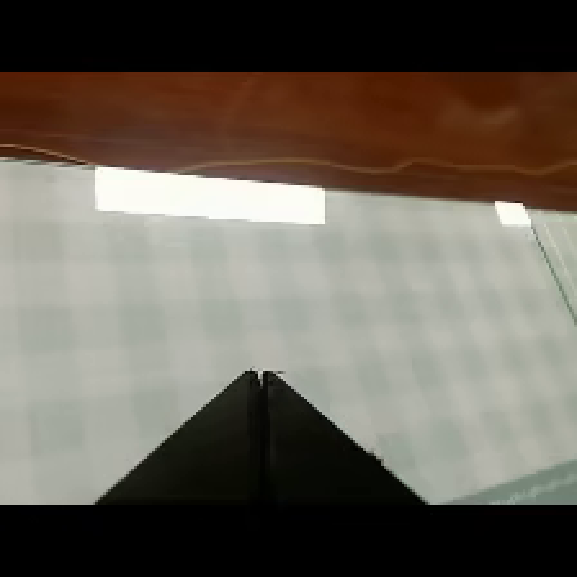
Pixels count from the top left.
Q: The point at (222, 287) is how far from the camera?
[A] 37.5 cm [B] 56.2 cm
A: B
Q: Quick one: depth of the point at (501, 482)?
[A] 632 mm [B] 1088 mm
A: A
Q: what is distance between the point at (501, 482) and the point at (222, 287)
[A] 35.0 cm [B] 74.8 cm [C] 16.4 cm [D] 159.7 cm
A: A
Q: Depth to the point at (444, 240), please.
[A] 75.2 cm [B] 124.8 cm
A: A
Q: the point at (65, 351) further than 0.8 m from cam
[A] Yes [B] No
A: B
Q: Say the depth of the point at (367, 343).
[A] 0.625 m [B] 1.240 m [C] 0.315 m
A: A
